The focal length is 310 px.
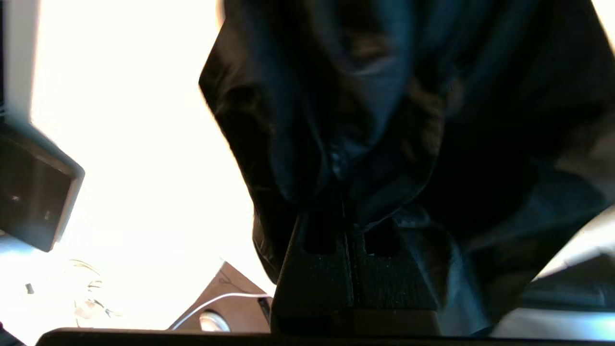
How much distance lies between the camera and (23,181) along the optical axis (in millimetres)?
351

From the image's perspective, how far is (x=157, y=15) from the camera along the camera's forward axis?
0.226m

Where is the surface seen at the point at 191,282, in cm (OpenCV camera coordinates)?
(-14.6, 13.6, 38.7)

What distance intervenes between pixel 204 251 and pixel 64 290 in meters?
0.399

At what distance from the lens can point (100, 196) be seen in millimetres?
362

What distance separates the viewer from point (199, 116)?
0.844ft

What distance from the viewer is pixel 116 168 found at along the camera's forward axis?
0.327 m

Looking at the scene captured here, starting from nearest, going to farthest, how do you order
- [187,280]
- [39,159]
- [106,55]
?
[106,55] → [39,159] → [187,280]

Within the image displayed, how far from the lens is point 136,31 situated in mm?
239

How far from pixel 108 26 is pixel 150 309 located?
39.9cm

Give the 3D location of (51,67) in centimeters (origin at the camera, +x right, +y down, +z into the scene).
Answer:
(-23.7, -9.8, 28.5)

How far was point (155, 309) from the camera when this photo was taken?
1.512 ft

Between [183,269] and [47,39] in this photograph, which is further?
[183,269]

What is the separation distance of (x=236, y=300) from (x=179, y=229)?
2.966 feet

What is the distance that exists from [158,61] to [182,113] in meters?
0.043

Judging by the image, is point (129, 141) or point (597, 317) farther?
point (597, 317)

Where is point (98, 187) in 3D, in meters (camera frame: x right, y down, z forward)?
(-0.241, 0.015, 0.355)

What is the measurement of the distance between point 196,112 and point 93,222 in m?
0.259

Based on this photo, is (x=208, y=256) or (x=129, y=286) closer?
(x=208, y=256)

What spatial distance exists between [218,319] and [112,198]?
3.415 feet

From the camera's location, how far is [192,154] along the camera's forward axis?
0.280 metres

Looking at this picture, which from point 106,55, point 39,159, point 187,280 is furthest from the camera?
point 187,280

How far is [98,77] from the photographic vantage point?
0.274 m
